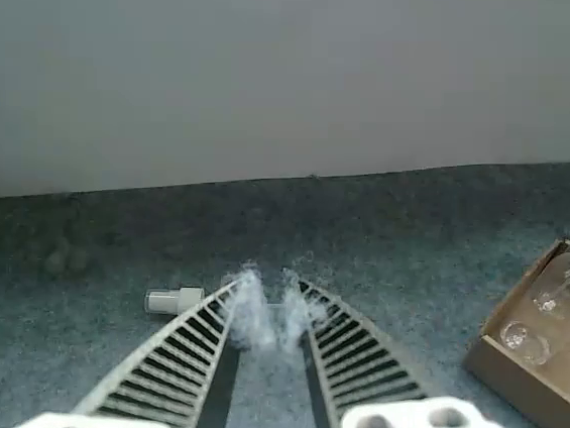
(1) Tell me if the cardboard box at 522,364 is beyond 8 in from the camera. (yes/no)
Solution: Yes
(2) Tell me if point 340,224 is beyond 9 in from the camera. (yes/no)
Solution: Yes
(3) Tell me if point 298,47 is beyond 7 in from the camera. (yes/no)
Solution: Yes
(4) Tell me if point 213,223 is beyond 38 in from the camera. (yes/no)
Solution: No
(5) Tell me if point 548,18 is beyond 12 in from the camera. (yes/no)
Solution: Yes
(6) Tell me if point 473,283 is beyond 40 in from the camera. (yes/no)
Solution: No
